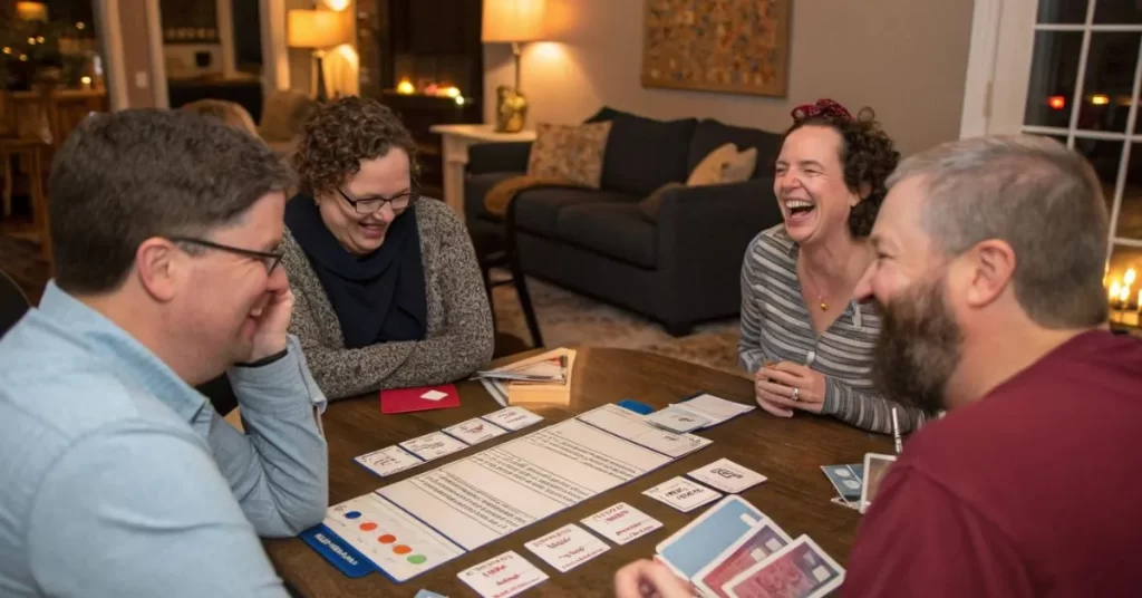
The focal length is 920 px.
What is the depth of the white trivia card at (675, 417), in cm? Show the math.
Edge pixels: (651, 413), (707, 426)
Actual size ≈ 10.4 cm
Apparent size = √((707 − 651)² + (426 − 413)²) = 57 px
Depth = focal length × actual size ÷ apparent size = 920 × 10.4 ÷ 57 = 167.9 cm
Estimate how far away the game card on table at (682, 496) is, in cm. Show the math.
Edge pixels: (642, 493), (722, 496)
Actual size ≈ 12.2 cm
Apparent size = √((722 − 642)² + (496 − 493)²) = 80 px
Depth = focal length × actual size ÷ apparent size = 920 × 12.2 ÷ 80 = 140.3 cm
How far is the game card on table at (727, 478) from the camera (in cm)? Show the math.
Edge pixels: (687, 472), (767, 480)
Actual size ≈ 12.6 cm
Apparent size = √((767 − 687)² + (480 − 472)²) = 80 px
Depth = focal length × actual size ÷ apparent size = 920 × 12.6 ÷ 80 = 144.9 cm
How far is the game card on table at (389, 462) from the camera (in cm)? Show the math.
Edge pixels: (354, 458), (423, 461)
Actual size ≈ 11.4 cm
Apparent size = √((423 − 354)² + (461 − 458)²) = 69 px
Depth = focal length × actual size ÷ apparent size = 920 × 11.4 ÷ 69 = 152.0 cm
